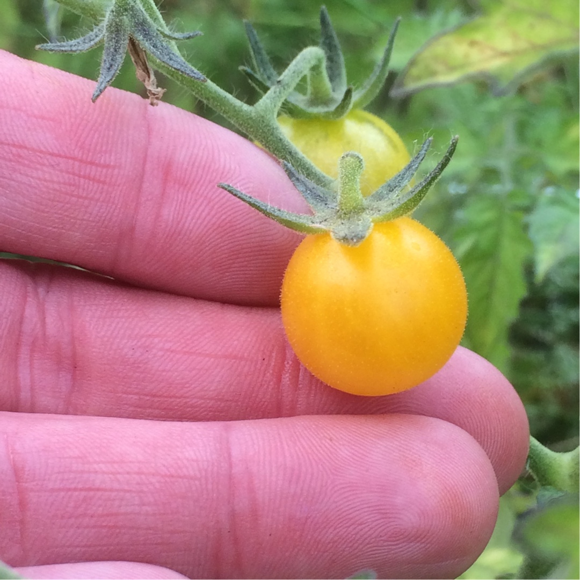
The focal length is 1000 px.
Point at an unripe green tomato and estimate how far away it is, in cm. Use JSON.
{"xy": [349, 139], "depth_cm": 13.2}
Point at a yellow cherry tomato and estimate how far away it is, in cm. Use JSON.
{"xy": [375, 307], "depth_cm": 11.4}
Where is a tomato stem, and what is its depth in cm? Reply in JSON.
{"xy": [350, 183], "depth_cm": 11.7}
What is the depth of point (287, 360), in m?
0.142
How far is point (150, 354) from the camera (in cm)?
14.2
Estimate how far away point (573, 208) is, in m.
0.147
